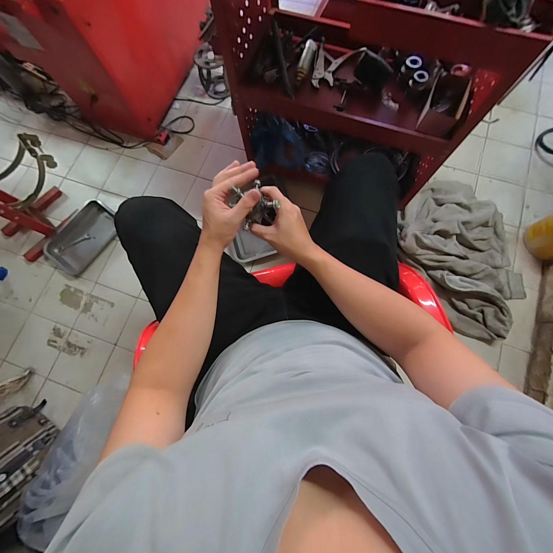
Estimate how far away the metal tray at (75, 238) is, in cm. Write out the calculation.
Opposite edges: (109, 208), (54, 267)
Actual size parallel to the image plane: about 34.7 cm
Size in the image = sqrt((109 - 54)^2 + (267 - 208)^2) = 81 px
Focal length: about 250 px
Distance from the camera = focal length * actual size / size in the image = 250 * 34.7 / 81 = 107.1 cm
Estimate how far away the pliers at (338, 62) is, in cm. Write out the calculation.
Opposite edges: (317, 49), (366, 49)
Actual size parallel to the image plane: about 15.4 cm
Size in the image = 366 - 317 = 49 px
Distance from the camera = focal length * actual size / size in the image = 250 * 15.4 / 49 = 78.6 cm
